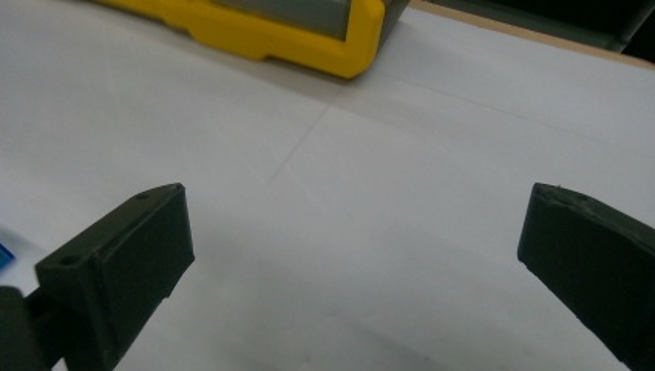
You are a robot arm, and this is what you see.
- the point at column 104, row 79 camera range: 8.0 in
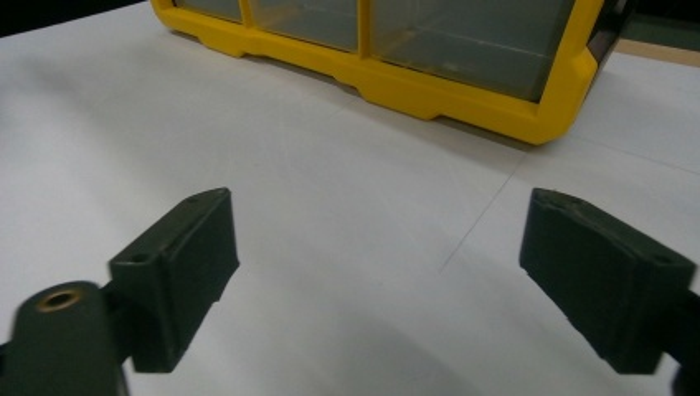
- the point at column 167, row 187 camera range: 7.8 in
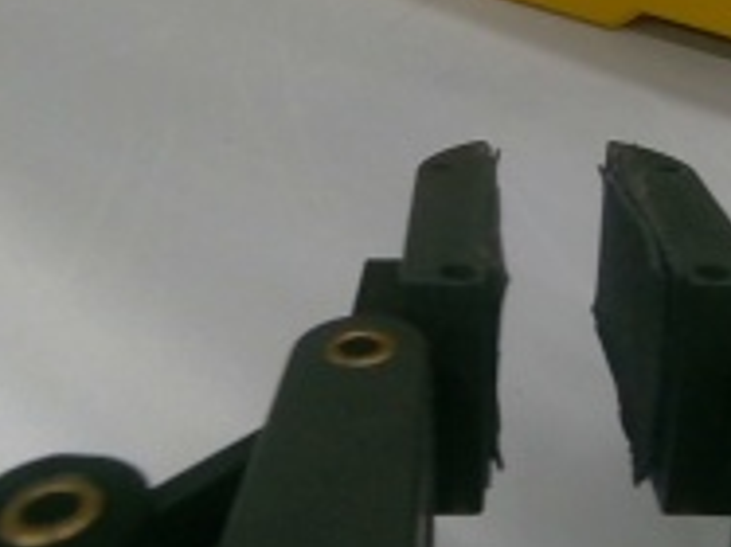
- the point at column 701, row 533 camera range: 5.2 in
